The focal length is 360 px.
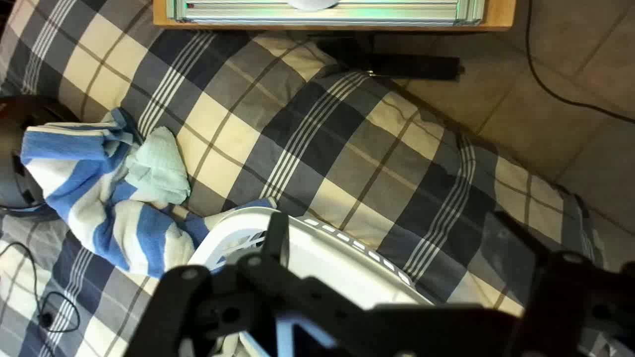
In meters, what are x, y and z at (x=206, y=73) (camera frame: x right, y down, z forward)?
(-0.234, -0.224, 0.754)

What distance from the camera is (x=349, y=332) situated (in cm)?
7.9

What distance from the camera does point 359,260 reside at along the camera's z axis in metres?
0.46

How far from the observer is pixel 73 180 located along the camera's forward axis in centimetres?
73.5

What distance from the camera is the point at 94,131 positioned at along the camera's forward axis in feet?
2.32

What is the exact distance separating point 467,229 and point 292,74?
18.05 inches

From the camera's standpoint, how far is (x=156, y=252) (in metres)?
0.73

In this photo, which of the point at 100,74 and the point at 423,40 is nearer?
the point at 100,74

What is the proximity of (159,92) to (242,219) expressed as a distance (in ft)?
1.43

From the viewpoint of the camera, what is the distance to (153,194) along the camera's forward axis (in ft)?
2.50

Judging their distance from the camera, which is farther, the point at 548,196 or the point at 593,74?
the point at 593,74

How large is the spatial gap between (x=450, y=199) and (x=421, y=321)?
636mm

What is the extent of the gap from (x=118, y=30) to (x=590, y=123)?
1282 millimetres

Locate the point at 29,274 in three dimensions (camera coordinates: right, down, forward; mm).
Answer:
(-730, 235, 916)

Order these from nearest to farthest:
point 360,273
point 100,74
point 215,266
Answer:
1. point 360,273
2. point 215,266
3. point 100,74

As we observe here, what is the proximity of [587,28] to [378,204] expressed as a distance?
892 mm

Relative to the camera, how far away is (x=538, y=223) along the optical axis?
28.58 inches

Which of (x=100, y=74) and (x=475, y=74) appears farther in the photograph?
(x=475, y=74)

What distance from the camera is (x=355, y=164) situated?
2.296 ft

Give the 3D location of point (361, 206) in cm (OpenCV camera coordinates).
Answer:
(8.2, 4.8, 70.2)

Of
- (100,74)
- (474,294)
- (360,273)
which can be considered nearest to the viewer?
(360,273)

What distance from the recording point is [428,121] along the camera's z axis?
29.22 inches

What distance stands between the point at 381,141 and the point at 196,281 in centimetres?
62.6
